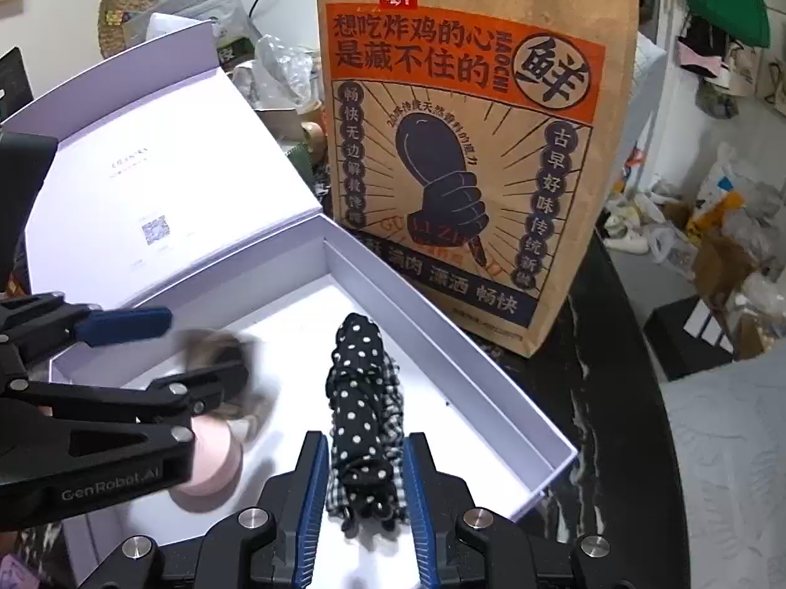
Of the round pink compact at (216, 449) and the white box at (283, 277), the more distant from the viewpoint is the white box.
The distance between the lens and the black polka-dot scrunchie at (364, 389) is 18.0 cm.
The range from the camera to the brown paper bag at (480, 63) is 13.4 cm.
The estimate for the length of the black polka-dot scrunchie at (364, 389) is 9.9 cm.
